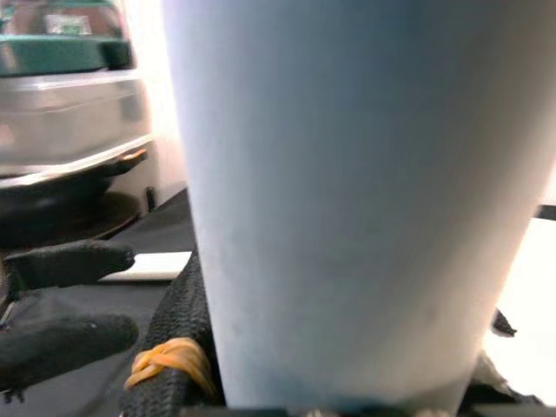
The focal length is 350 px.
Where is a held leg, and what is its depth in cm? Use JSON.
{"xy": [347, 192], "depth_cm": 4.3}
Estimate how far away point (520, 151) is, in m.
0.042
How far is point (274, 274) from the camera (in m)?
0.051
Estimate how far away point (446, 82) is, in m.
0.037
